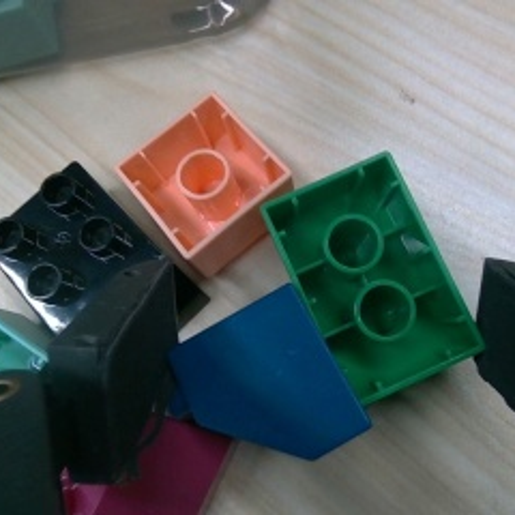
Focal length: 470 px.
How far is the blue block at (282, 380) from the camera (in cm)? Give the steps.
Actual size ~ 2.8 cm
Edge pixels: (206, 425), (328, 354)
Apparent size = sqrt((328 - 206)**2 + (425 - 354)**2) = 141 px
Distance from the camera = focal length * actual size / apparent size = 470 * 2.8 / 141 = 9.3 cm
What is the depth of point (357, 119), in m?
0.139
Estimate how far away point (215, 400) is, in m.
0.092
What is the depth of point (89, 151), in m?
0.144
